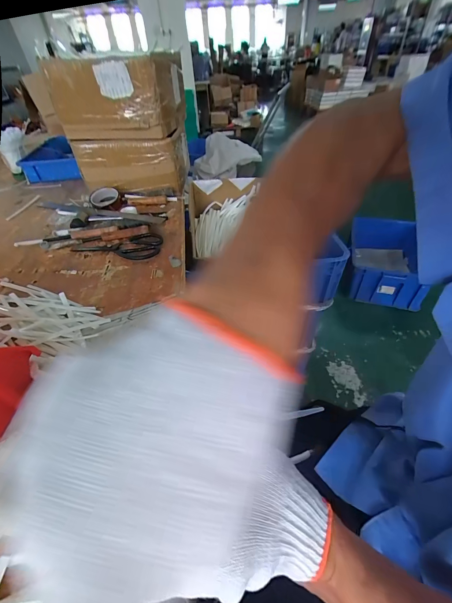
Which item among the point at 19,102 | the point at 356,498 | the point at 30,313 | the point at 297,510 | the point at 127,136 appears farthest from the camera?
the point at 19,102

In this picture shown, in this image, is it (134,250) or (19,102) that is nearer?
(134,250)

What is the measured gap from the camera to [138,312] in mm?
507

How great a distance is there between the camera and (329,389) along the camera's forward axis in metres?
1.235

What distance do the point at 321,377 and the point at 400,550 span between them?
101.5 cm

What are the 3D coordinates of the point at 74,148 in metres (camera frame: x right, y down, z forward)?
(-0.505, -0.510, 0.886)

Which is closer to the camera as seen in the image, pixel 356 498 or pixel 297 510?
pixel 297 510

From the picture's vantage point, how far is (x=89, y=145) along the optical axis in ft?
2.880

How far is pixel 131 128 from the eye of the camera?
875mm

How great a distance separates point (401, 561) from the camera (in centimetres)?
30.0

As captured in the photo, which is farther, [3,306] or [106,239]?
[106,239]

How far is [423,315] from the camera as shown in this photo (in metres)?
1.567

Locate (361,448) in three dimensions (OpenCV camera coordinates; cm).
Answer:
(20.9, 22.7, 40.9)

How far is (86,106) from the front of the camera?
2.705 feet

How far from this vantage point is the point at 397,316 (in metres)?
1.612

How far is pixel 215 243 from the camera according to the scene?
954 mm

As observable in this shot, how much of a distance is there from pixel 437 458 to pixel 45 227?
40.98 inches

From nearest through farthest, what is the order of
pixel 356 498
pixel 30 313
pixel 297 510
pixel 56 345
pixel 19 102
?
pixel 297 510 → pixel 356 498 → pixel 56 345 → pixel 30 313 → pixel 19 102

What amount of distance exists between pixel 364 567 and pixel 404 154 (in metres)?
0.300

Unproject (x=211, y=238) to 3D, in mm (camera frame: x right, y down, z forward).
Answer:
(-51, -226, 955)

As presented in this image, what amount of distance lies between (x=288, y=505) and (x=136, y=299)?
1.458 feet

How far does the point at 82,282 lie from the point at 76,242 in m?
0.195

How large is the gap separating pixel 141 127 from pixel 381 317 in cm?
158.9
